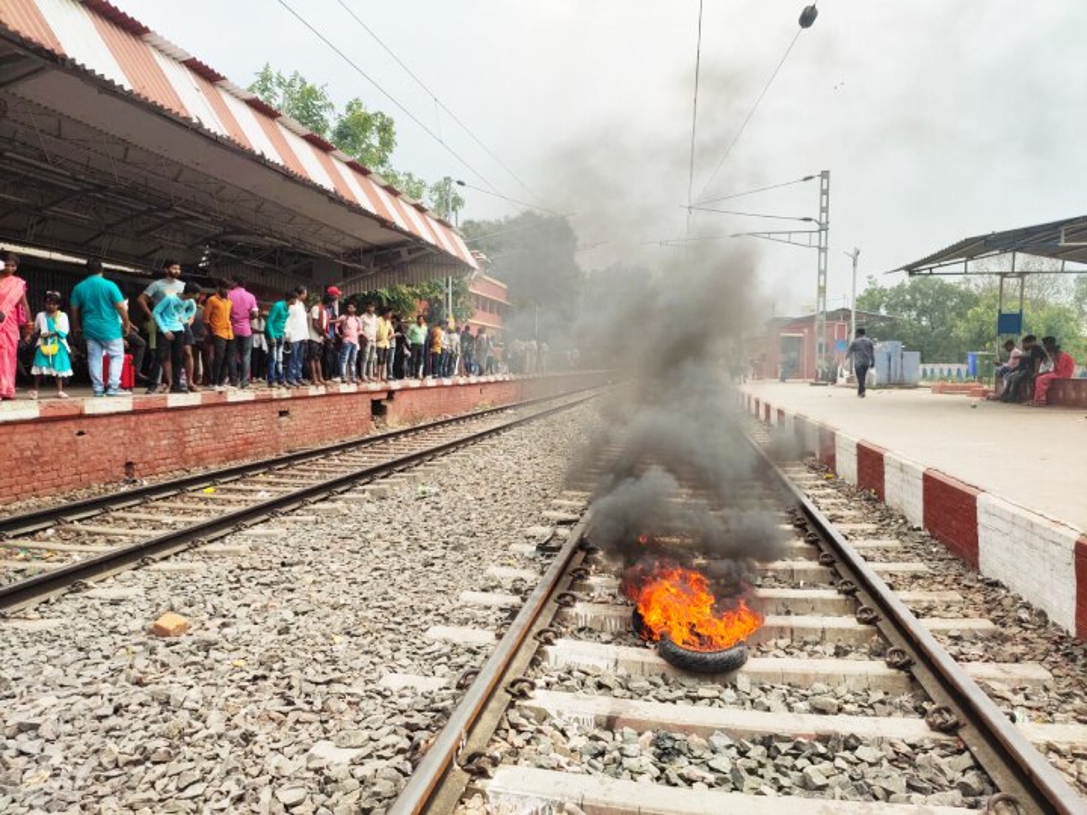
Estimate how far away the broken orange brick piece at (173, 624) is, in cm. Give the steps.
Edge pixels: (150, 628), (191, 625)
Actual span ≈ 21.7 cm
Apparent span = √((191 − 150)² + (628 − 625)²) = 41 px
Focal length ≈ 680 px
Depth = focal length × actual span ÷ apparent span = 680 × 21.7 ÷ 41 = 359.9 cm
